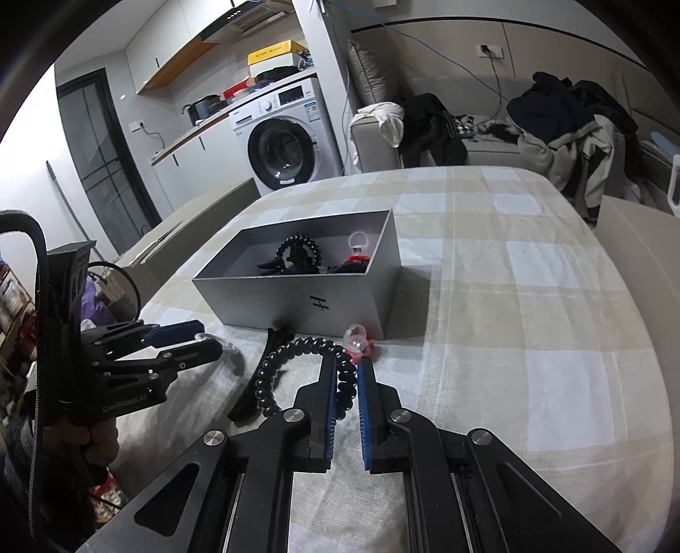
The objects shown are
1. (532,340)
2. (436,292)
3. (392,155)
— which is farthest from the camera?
(392,155)

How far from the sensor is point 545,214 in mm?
272

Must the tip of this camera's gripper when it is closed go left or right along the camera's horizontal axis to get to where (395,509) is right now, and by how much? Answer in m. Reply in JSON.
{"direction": "right", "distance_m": 0.025}

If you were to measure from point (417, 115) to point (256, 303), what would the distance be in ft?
4.08

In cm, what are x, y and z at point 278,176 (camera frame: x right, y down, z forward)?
(-41.5, -71.2, 141.7)

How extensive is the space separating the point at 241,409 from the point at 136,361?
3.39 inches

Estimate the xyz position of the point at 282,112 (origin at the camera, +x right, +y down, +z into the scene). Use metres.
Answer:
(-0.352, -0.989, 1.136)

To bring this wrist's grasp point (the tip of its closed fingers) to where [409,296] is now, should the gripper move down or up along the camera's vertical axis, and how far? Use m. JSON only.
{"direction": "up", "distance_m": 0.035}

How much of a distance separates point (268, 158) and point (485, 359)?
1607 mm

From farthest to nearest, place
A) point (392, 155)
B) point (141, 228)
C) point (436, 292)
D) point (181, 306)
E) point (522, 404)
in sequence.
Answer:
point (141, 228)
point (392, 155)
point (181, 306)
point (436, 292)
point (522, 404)

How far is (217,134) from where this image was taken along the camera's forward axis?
54.54 inches

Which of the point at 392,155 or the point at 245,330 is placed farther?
the point at 392,155

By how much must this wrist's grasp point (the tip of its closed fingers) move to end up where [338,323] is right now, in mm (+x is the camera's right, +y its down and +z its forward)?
(-9, -15, 71)

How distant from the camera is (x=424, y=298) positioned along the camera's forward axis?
22.2 cm

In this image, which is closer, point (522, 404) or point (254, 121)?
point (522, 404)

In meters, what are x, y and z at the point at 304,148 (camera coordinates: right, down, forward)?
(-0.234, -0.785, 1.229)

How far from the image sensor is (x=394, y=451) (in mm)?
65

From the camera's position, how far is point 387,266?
20.9cm

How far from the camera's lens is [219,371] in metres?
0.21

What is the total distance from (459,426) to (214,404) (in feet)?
0.62

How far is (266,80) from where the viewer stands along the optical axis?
3.668ft

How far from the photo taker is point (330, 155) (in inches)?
50.26

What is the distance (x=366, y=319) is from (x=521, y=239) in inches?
8.25

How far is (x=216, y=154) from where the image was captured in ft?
4.96

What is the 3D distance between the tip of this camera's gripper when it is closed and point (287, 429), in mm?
63

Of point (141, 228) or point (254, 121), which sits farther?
point (141, 228)

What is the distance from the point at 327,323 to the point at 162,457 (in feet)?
0.64
